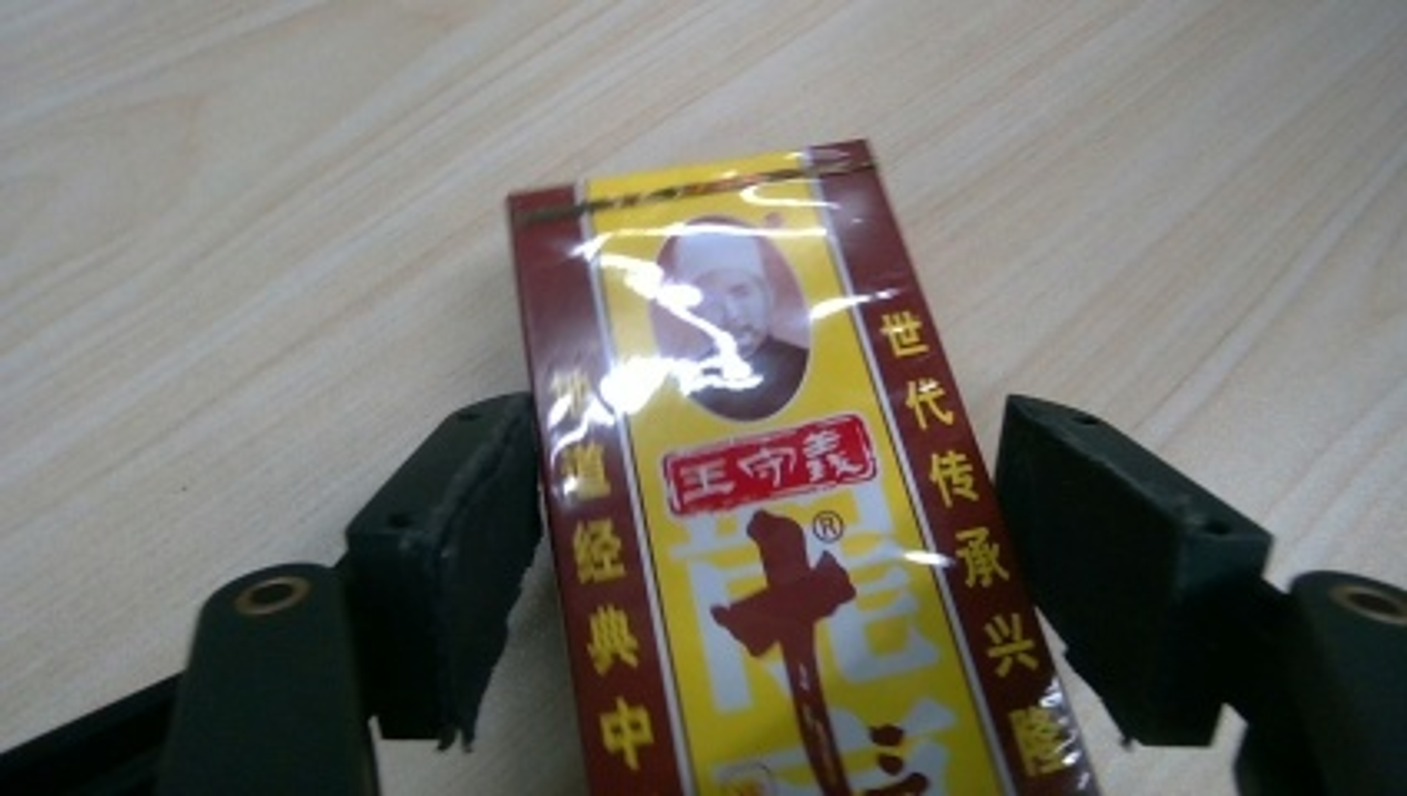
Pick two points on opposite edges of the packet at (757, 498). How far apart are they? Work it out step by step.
Real span ≈ 5.1 cm
Endpoints: (554, 529), (980, 466)
Span in pixels = sqrt((980 - 554)^2 + (529 - 466)^2) = 431 px
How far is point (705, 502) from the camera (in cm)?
9.5
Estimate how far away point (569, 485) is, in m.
0.09
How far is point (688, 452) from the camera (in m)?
0.10
